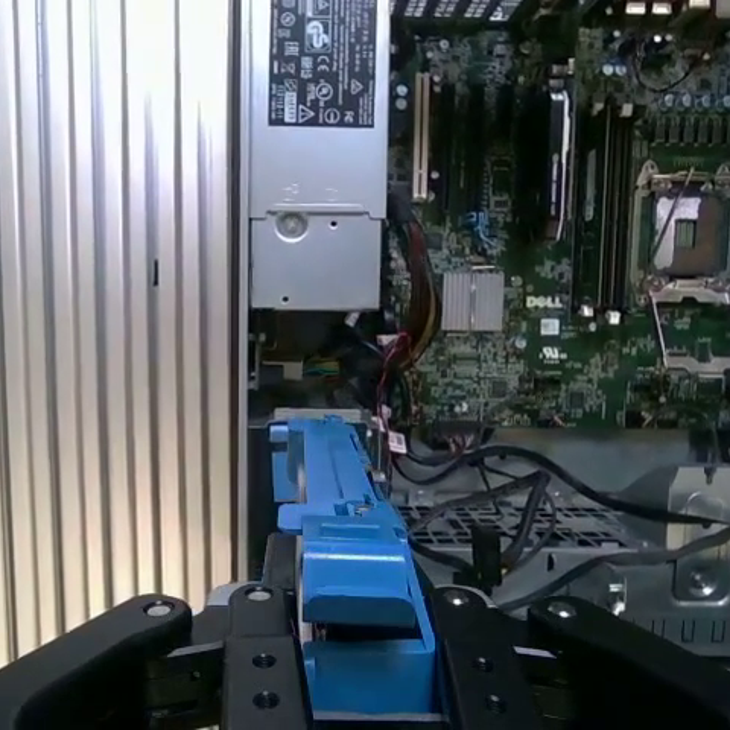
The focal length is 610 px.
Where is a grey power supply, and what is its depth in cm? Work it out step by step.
Pixel: (321, 52)
Opposite edges: (250, 155), (387, 155)
Span in the image = 387 - 250 = 137 px
Physical span: about 6.6 cm
Distance = focal length * physical span / span in the image = 610 * 6.6 / 137 = 29.4 cm
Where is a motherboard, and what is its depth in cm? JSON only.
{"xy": [587, 327], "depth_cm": 44.5}
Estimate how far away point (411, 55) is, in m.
0.43
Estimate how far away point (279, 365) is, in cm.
34.2
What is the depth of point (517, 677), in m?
0.09
